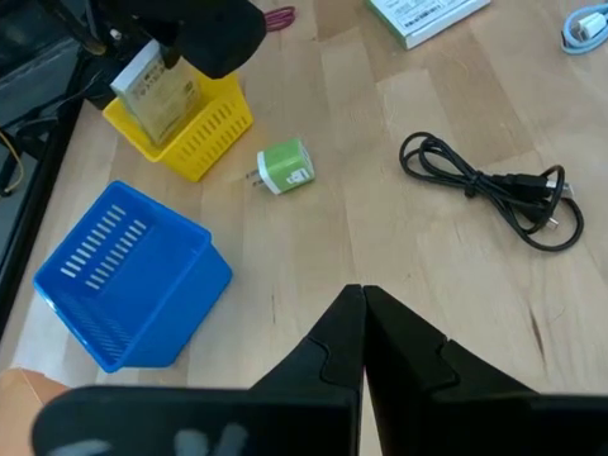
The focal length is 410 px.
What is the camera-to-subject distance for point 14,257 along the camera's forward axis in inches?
18.33

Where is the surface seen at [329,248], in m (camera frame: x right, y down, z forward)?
(0.020, 0.016, 0.310)

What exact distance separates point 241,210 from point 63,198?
0.281m

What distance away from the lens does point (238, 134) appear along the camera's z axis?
1.382 feet

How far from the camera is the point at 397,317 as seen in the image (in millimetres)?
82

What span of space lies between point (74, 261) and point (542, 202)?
375mm

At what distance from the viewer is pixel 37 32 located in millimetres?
3474

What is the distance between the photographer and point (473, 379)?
0.058 meters

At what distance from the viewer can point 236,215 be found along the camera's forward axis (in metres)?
0.370

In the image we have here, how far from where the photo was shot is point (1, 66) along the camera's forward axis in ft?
12.115

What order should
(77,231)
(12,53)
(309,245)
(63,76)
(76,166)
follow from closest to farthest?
(309,245) < (77,231) < (76,166) < (63,76) < (12,53)

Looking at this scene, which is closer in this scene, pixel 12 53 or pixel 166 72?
pixel 166 72

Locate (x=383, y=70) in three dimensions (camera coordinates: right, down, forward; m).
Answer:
(0.076, -0.150, 0.389)

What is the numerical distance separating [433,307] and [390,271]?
0.127 feet

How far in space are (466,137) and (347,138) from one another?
100mm

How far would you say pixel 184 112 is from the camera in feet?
1.415

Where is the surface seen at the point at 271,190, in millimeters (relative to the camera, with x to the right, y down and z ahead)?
(-27, -32, 351)

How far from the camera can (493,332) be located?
23.3cm

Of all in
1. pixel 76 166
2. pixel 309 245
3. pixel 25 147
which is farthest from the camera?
pixel 25 147

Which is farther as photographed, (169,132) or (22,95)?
(22,95)

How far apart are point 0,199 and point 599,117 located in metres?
3.172

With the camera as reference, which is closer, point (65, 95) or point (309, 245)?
point (309, 245)

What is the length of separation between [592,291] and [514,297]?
3.9cm
